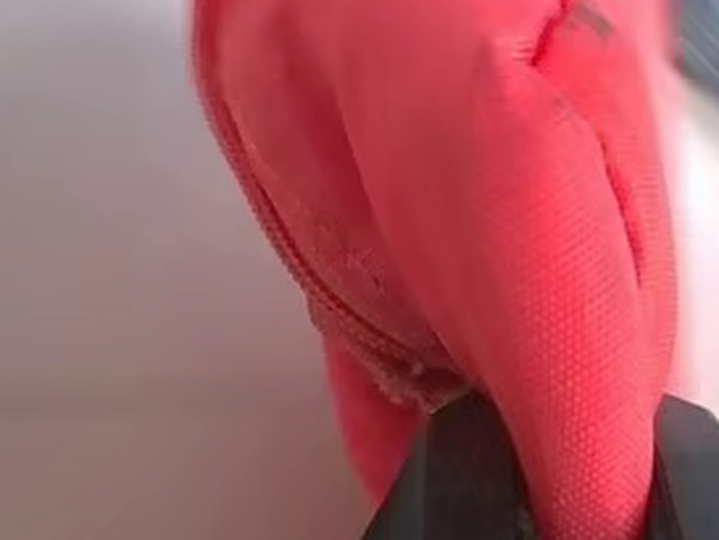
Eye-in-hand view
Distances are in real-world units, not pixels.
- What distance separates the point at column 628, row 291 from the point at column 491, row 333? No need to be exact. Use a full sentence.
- The point at column 628, row 291 and the point at column 491, row 333 are 1cm apart.
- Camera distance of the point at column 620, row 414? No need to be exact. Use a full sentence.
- The point at column 620, row 414 appears at a camera distance of 7cm.
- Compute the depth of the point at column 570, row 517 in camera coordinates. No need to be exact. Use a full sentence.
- The range from the camera to the point at column 570, row 517 is 6cm.
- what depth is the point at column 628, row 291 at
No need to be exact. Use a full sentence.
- By my estimate, the point at column 628, row 291 is 7cm from the camera.
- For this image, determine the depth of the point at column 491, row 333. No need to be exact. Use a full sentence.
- The estimated depth of the point at column 491, row 333 from the camera is 7cm.
